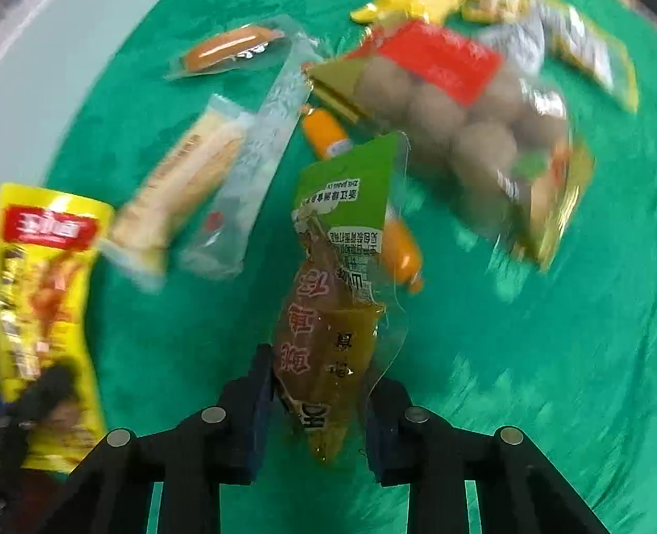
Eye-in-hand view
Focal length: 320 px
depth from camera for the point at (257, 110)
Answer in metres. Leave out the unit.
0.167
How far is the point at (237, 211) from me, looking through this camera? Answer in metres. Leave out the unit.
0.139
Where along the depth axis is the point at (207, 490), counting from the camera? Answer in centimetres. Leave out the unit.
5.0
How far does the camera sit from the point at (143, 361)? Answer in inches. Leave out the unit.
5.6
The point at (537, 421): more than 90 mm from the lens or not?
Yes.
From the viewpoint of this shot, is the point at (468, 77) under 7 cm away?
No.
